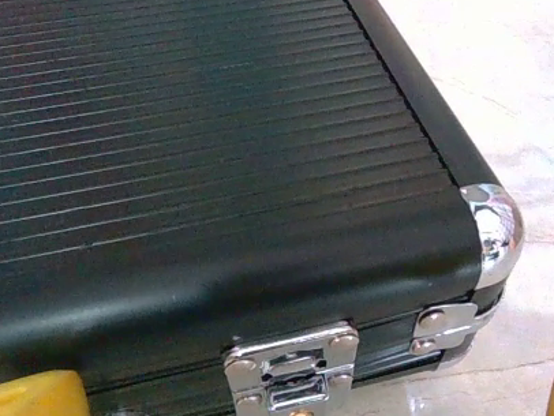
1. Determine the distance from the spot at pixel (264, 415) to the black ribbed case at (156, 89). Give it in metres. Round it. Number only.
0.08
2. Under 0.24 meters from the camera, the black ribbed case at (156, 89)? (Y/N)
Y.
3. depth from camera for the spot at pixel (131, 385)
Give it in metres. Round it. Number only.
0.10
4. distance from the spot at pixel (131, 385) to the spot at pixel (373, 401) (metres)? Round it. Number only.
0.08
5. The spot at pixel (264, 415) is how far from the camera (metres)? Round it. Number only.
0.12
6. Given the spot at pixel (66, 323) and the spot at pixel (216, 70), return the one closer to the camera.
spot at pixel (66, 323)
